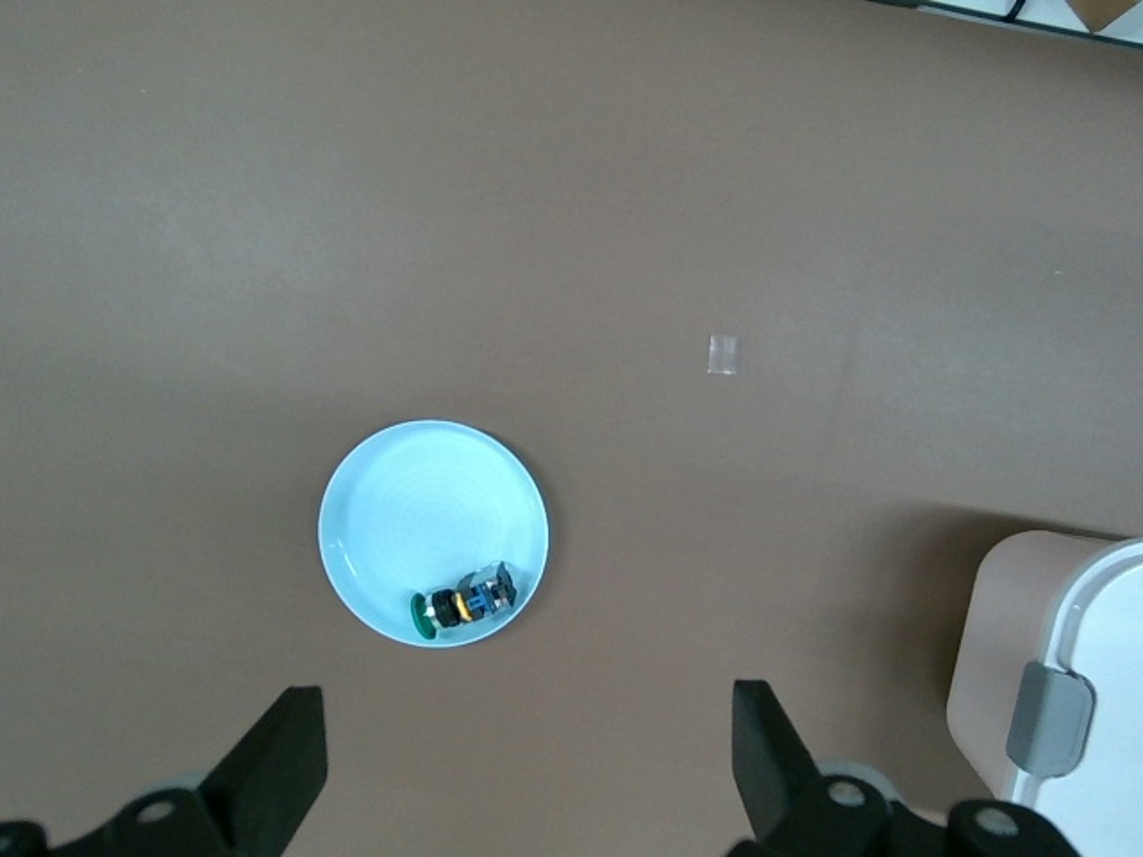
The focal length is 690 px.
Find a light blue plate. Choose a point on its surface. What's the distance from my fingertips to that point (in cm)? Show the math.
Where the fingertips would meet: pixel (533, 697), depth ≈ 16.4 cm
Light blue plate: pixel (431, 500), depth ≈ 56.1 cm
Ahead = object depth − fingertip depth = 56.1 − 16.4 = 39.7 cm
Right of the fingertips ≈ -10.8 cm
Down from the fingertips ≈ -1.0 cm
Distance = √(ahead² + right² + down²) = √(39.7² + (-10.8)² + (-1.0)²) = 41.2 cm
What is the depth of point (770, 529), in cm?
55.6
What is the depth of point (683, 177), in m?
0.53
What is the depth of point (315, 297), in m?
0.55
